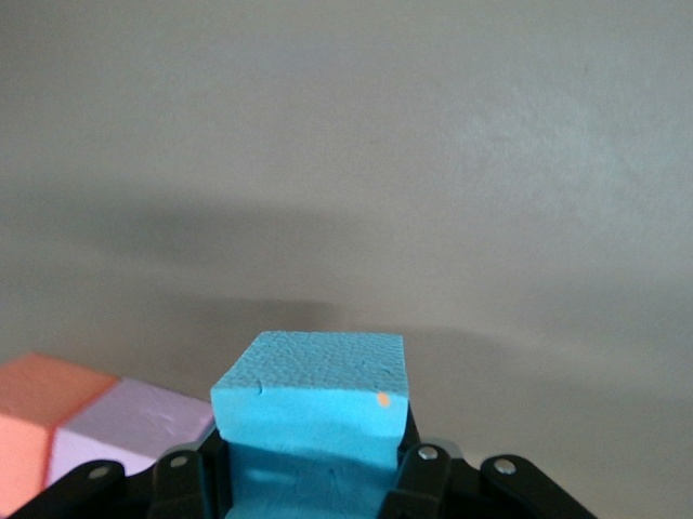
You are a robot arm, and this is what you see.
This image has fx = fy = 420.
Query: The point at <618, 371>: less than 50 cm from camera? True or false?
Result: true
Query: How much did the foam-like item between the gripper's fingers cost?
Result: The photo doesn't show what it cost, so I can't tell.
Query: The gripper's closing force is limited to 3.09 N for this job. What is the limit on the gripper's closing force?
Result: 3.09 N
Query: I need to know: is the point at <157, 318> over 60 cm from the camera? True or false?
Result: false
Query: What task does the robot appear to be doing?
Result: Gripping and moving a block
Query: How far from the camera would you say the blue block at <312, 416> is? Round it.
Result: ~12 cm
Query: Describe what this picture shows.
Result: A black gripper holds a blue block over a plain grey surface, with an orange block and a light purple block at the lower left.
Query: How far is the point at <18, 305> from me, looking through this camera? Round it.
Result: ~26 cm
